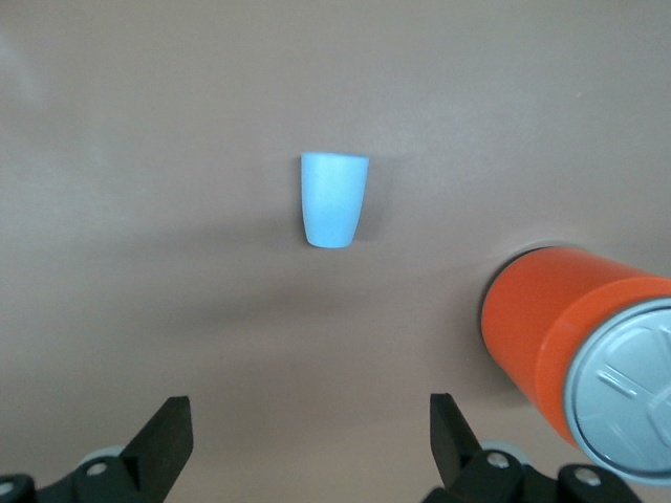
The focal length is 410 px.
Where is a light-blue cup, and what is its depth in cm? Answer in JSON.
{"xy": [331, 177], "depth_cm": 43.6}
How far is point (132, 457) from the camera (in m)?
0.12
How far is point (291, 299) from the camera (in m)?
0.53
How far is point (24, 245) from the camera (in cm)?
53.6
